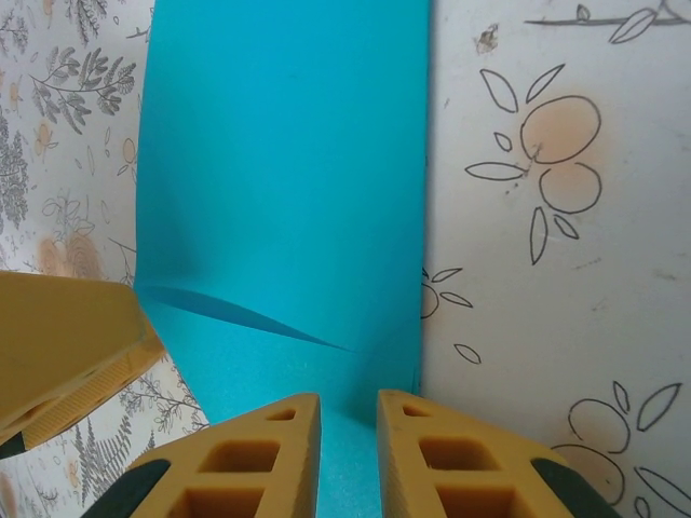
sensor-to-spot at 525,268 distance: 3.1 in.
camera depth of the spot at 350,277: 4.0 in.
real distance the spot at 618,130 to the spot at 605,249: 0.8 in.
